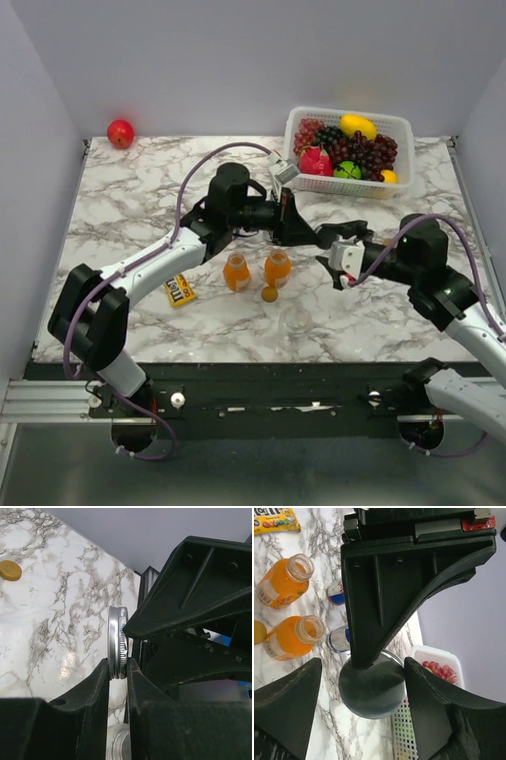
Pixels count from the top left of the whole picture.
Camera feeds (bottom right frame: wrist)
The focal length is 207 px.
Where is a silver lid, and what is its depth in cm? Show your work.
Location: (371, 694)
Edges: (368, 667), (381, 718)
Span in pixels = sqrt((381 - 368)^2 + (718 - 667)^2) = 53 px
Real span ≈ 3.9 cm
Depth = focal length * real span / span in pixels = 207 * 3.9 / 53 = 15.2 cm
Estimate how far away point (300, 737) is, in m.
0.102
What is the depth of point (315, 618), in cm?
29.7
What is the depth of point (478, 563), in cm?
13.7
